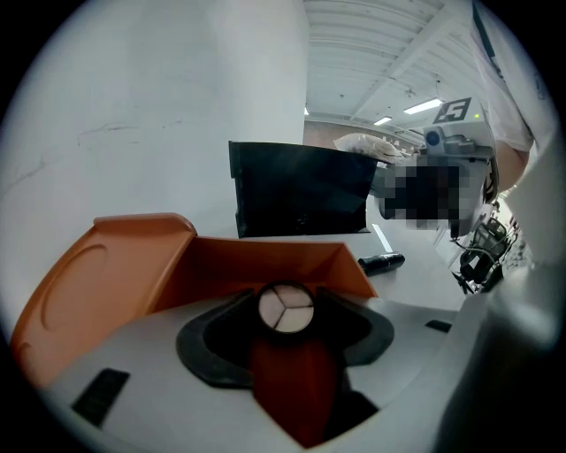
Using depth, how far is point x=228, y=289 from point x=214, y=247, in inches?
About 1.8 inches.
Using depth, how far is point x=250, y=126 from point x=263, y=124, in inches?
About 4.2 inches.
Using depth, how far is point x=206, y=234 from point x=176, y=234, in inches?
About 4.7 inches.
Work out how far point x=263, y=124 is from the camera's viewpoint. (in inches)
About 17.6 inches.
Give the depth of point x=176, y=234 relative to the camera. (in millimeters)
About 83 millimeters.
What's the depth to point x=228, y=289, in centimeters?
About 11.2 centimeters.
